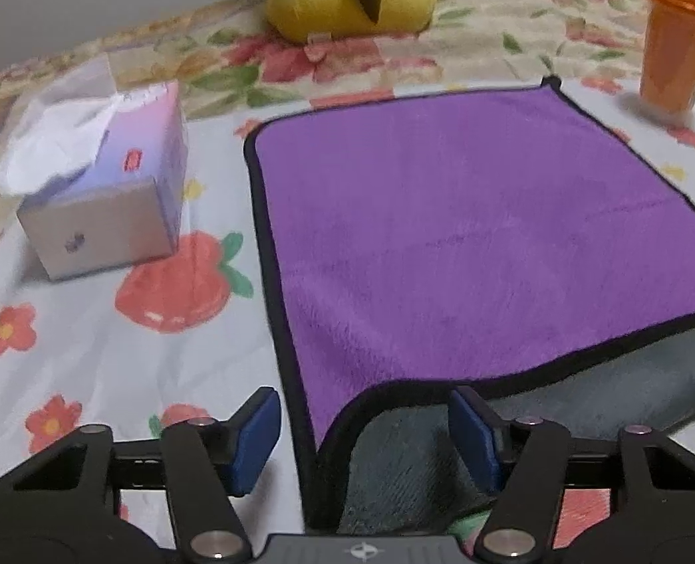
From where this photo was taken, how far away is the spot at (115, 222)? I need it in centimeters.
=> 25.9 cm
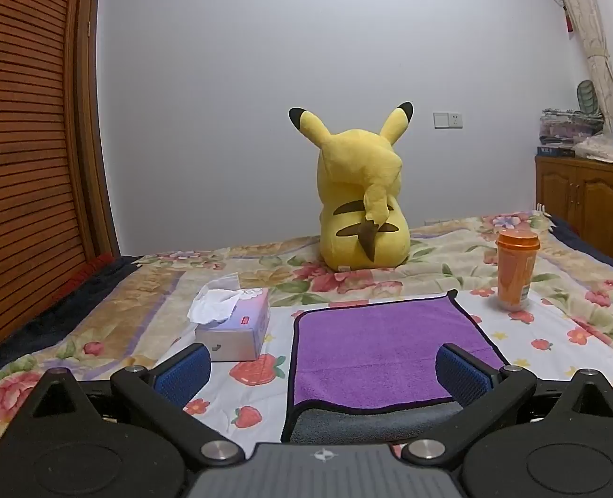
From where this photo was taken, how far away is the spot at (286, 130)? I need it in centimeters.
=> 178.0 cm
